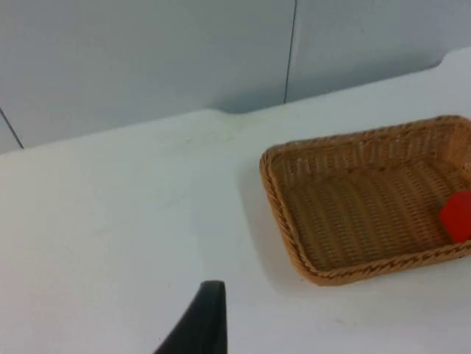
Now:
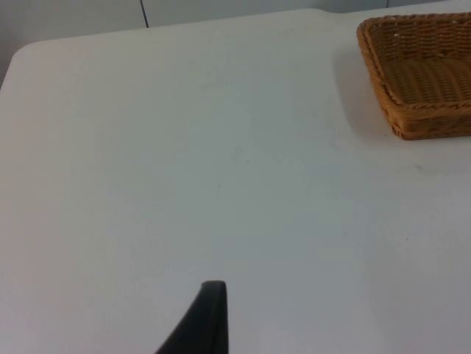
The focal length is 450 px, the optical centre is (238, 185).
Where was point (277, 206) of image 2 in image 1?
out of view
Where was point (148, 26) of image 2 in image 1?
[22, 147]
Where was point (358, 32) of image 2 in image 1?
[261, 167]
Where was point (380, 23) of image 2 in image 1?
[282, 152]
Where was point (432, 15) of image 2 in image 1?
[334, 138]
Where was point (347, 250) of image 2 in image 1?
out of view
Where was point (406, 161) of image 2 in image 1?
[326, 319]
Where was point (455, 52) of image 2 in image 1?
[360, 169]
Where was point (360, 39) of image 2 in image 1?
[265, 178]
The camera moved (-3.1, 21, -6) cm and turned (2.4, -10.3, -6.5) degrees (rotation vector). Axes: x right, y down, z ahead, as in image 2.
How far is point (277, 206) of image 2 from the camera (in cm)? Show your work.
In image 1: out of view, so can't triangulate
Depth ≈ 49.8 cm
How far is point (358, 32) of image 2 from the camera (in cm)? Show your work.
In image 1: (261, 167)
Lens distortion: small
Without the rotation = (261, 167) rotated by (-2.4, 10.3, 6.5) degrees = (344, 193)
Disparity in y = 193 − 32 = 161 px
Pixels from centre = 193 − 185 = 8 px
Depth = (focal length × move down − pixels from centre × move ahead) / disparity = (450 × 21 − 8 × (-6)) / 161 = (9450 − (-48)) / 161 = 9498 / 161 = 59.0 cm
